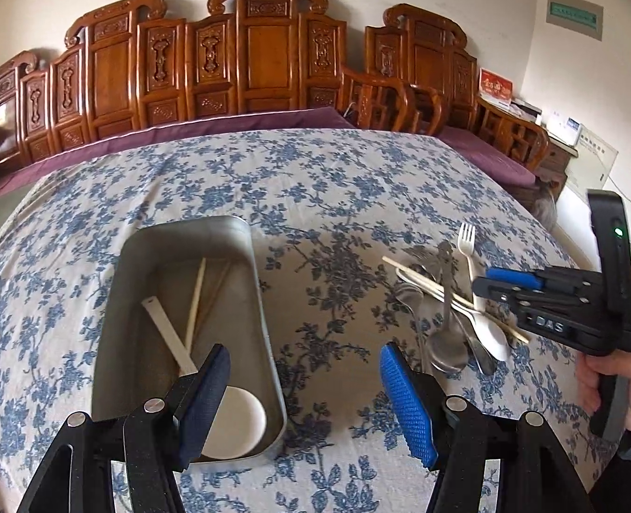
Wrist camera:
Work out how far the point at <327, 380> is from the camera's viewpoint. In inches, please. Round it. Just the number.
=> 8
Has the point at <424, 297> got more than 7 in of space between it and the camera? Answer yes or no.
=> yes
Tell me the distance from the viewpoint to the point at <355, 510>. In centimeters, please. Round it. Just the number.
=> 13
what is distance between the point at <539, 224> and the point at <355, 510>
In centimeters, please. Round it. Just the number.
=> 58
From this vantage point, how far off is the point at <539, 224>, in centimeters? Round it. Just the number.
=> 45
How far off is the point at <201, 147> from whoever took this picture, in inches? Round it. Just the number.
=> 20
